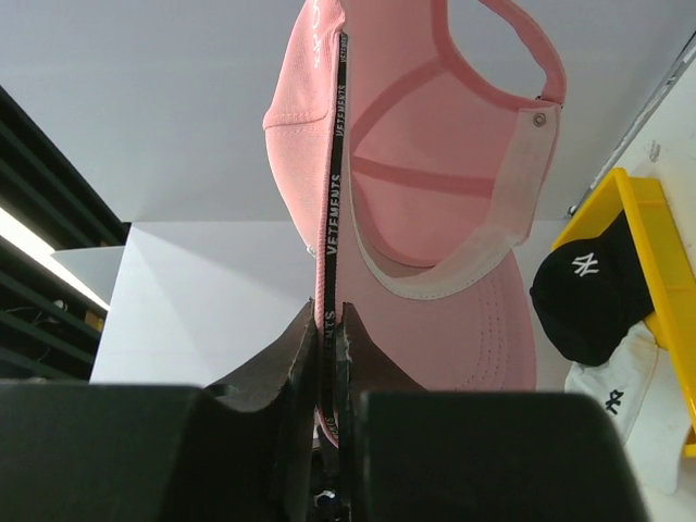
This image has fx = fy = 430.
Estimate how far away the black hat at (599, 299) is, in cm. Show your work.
Real span: about 16.8 cm
Opposite edges: (567, 242), (621, 338)
Span in pixels = sqrt((621 - 567)^2 + (338 - 242)^2) = 110 px
Distance = focal length * real span / span in pixels = 430 * 16.8 / 110 = 65.7 cm
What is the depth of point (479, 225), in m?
0.241
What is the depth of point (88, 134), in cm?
71.7
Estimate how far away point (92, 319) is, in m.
2.462
